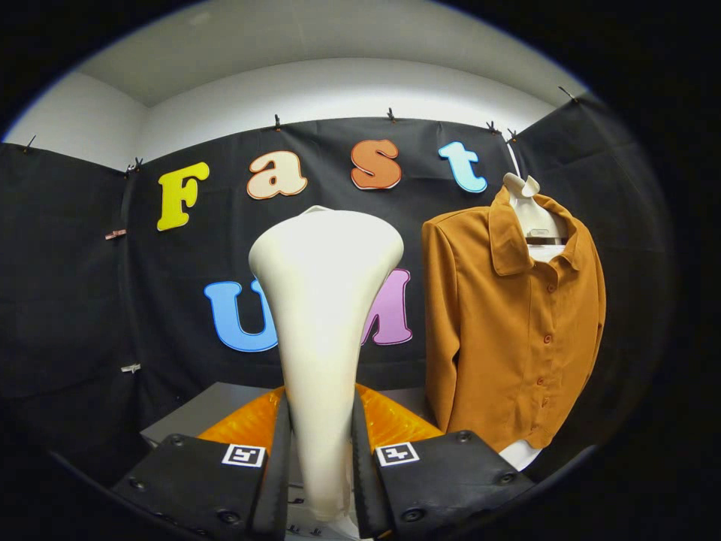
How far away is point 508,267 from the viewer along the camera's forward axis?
0.330m

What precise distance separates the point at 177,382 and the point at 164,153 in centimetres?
135.2

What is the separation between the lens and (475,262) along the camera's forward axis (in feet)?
1.134

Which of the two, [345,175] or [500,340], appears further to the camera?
[345,175]

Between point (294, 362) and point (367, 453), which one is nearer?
point (367, 453)

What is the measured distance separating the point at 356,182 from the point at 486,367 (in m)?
0.813

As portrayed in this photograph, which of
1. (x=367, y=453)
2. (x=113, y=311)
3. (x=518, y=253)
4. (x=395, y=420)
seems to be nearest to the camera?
(x=367, y=453)

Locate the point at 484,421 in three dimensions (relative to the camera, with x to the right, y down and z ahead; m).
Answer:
(0.229, 0.287, 0.305)

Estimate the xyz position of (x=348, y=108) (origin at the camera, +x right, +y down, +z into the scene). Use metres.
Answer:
(-0.013, -0.859, 0.901)

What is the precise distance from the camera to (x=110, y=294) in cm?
68.0

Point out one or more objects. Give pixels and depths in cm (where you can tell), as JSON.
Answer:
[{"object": "steamer", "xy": [322, 315], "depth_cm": 11.5}, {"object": "grey table", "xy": [203, 409], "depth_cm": 37.5}, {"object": "shirt", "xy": [515, 330], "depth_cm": 33.1}, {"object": "pale hanger form", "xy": [534, 218]}]

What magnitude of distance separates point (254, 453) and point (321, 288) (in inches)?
3.52

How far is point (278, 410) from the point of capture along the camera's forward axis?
9.7 cm

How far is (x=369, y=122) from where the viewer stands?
0.889 meters

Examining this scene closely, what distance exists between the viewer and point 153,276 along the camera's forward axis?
80.0 centimetres

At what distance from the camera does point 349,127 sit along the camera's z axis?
88.0 cm

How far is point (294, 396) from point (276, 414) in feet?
0.048

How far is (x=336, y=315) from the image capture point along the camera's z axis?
11.7cm
